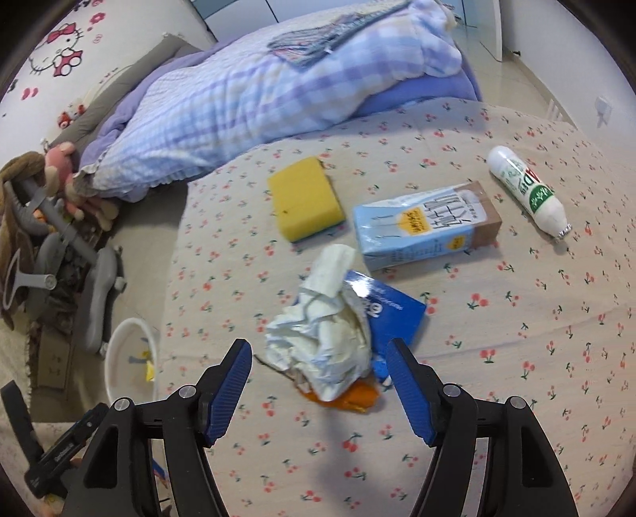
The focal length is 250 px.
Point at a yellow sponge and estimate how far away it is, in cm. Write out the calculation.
Location: (305, 203)
Endpoints: (275, 211), (330, 187)
Apparent span = √((330 - 275)² + (211 - 187)²) = 60 px
Real span ≈ 5.8 cm
Distance from the camera = focal length · real span / apparent span = 250 · 5.8 / 60 = 24.2 cm
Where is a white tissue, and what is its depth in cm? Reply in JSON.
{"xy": [321, 336], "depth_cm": 13.9}
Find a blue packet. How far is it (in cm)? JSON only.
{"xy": [394, 315], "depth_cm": 17.0}
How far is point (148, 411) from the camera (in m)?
0.063
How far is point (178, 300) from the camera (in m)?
0.283
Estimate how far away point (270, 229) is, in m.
0.262
